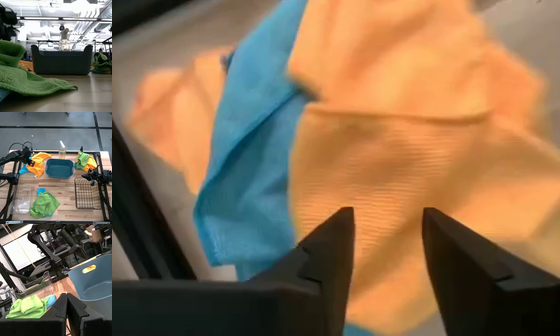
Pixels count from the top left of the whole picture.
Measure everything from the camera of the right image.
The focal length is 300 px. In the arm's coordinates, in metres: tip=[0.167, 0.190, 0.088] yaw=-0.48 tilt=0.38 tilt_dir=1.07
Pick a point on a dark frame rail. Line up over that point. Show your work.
Dark frame rail: pixel (119, 188)
Spot straight below the gripper: (386, 214)
Offset right in the picture ≈ -0.171 m
Offset up in the picture ≈ 0.011 m
Picture right, in the arm's axes = (cos(yaw), sin(yaw)) = (cos(-0.48), sin(-0.48)) = (0.887, -0.462)
Picture up, in the arm's axes = (-sin(yaw), cos(yaw)) = (0.462, 0.887)
Move = offset right × picture right + offset up × picture up = -0.171 × (0.887, -0.462) + 0.011 × (0.462, 0.887) = (-0.147, 0.089) m
Goal = tip + move = (0.167, 0.190) + (-0.147, 0.089) = (0.020, 0.279) m
Distance to move = √((-0.147)² + 0.089²) = 0.172 m
Already lined up (within 0.02 m)? 0.172 ≥ 0.02, so no
